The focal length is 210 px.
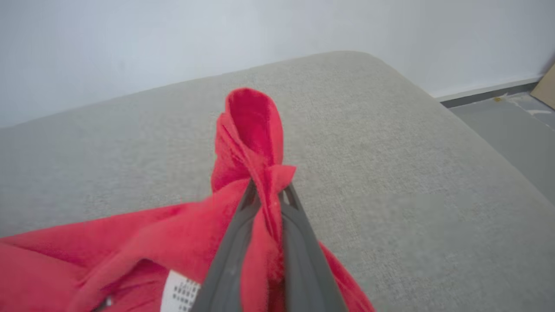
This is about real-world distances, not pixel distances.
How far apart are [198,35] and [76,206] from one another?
383 mm

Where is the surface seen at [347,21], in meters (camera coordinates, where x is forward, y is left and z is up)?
(0.455, -0.152, 0.329)

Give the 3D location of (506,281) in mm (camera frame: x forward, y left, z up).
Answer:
(124, -145, -70)

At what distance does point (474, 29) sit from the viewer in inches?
20.17

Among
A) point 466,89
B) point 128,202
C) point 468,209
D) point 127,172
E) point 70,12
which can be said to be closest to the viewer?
point 468,209

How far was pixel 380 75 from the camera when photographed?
0.30 metres

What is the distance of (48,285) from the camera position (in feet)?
0.44

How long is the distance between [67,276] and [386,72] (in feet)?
1.34

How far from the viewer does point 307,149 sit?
0.21 m

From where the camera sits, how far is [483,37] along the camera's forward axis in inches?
20.93

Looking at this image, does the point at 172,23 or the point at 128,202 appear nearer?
the point at 128,202

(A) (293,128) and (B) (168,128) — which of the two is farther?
(B) (168,128)

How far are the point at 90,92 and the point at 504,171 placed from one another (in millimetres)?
690

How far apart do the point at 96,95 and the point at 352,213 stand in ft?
1.91

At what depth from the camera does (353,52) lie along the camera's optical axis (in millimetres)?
360

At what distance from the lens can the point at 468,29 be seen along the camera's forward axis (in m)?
0.51

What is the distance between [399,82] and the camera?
0.28 metres
